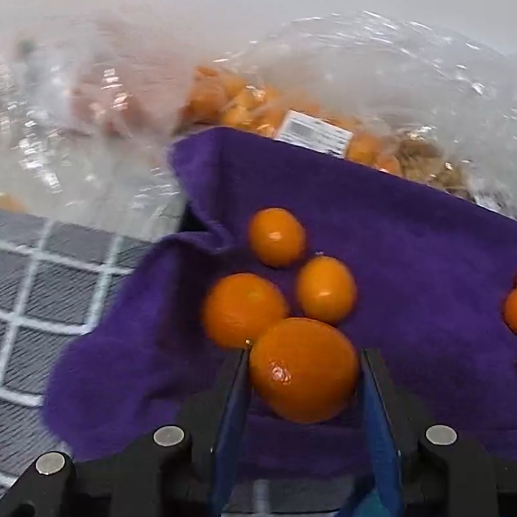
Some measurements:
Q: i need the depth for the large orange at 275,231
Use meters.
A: Close to 0.221 m.
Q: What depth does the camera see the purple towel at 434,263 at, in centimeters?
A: Roughly 29.2 cm.
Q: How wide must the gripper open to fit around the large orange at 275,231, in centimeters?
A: 3.2 cm or so.
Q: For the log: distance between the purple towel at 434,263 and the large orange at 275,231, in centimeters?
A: Best guess: 13.6 cm.
